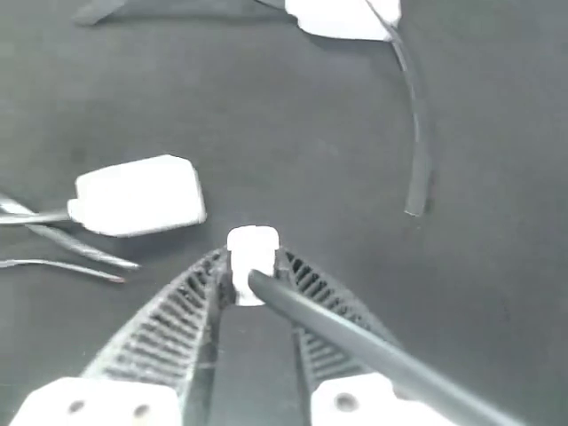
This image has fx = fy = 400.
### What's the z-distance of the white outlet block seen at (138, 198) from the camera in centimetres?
about 18.8 cm

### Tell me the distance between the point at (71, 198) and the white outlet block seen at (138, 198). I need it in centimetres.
about 4.6 cm

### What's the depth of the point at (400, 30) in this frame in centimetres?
about 23.4 cm

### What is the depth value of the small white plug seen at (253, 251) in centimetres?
about 12.7 cm

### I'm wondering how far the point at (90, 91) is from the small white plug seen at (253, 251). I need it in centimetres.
about 15.7 cm

